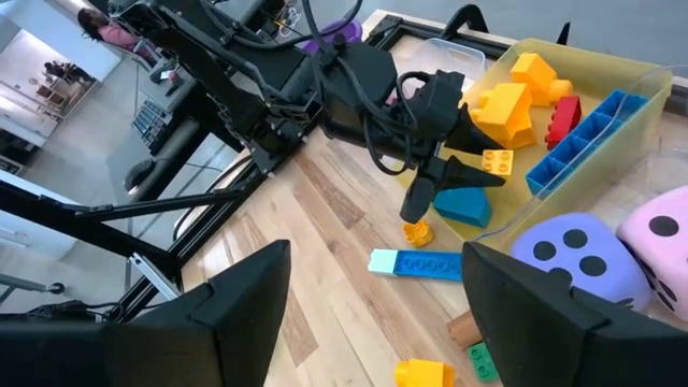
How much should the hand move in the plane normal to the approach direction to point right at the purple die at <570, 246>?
6.9 in right / 3.3 in down.
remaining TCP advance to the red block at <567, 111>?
12.4 in.
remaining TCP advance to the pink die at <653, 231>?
5.4 in.
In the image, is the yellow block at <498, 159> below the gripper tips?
No.
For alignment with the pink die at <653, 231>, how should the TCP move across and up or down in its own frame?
8.7 in right / 2.4 in down.
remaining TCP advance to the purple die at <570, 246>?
6.2 in.
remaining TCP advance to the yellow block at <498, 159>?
10.9 in.
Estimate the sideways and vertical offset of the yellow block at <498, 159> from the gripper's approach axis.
6.2 in right / 1.7 in down.
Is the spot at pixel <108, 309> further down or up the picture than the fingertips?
Down.
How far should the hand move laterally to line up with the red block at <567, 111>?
9.7 in right.
